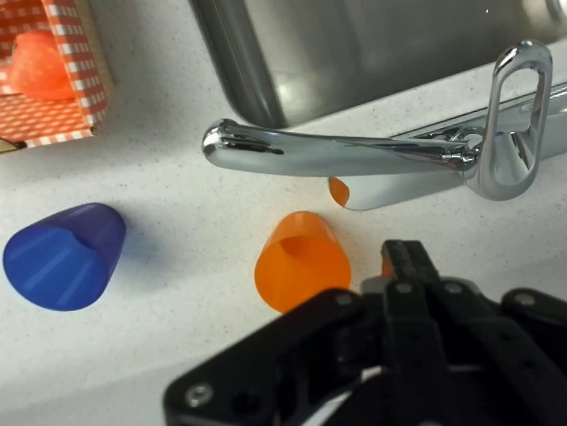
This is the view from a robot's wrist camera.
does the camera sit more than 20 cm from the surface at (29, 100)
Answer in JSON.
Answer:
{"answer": true}
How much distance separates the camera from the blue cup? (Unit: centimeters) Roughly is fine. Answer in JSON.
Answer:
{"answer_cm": 35}
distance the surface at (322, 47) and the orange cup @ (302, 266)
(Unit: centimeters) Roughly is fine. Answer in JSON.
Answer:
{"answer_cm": 19}
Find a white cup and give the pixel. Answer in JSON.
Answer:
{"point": null}
